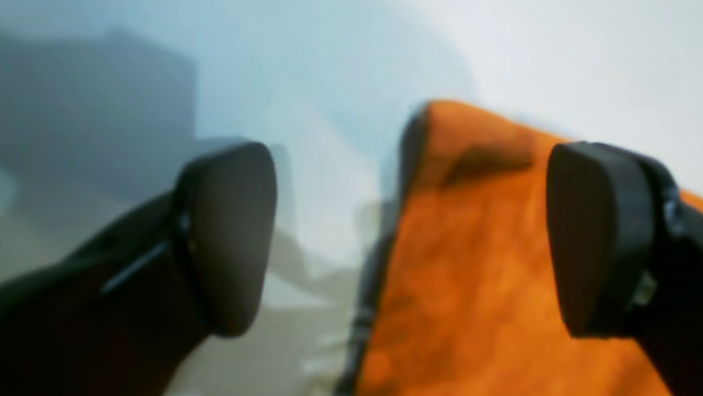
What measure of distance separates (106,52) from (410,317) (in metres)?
0.11

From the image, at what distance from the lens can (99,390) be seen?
67 mm

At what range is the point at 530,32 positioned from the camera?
0.402 ft

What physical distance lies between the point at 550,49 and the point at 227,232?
10.0cm

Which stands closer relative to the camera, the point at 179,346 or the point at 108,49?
the point at 179,346

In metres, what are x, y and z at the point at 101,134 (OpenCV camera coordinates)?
(-0.066, -0.017, 0.133)

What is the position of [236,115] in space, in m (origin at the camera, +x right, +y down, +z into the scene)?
(-0.031, -0.023, 0.131)

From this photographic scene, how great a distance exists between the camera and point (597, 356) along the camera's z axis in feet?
0.48

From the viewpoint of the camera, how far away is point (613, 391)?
0.496 ft

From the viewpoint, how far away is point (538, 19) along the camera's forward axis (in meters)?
0.12

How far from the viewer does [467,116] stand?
12.4 centimetres

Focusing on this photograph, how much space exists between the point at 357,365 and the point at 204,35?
107 mm

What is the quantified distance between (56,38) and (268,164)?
67mm

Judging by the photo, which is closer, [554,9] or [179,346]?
[179,346]

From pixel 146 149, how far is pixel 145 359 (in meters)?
0.07

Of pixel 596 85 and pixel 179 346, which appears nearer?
pixel 179 346

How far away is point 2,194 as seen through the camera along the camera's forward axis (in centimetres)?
13.7

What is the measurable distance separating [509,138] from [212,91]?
0.08 m

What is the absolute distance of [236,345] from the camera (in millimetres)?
147

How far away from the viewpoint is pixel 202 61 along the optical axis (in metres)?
0.13

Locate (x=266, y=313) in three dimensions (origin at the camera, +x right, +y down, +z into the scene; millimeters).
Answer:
(-25, 35, 144)
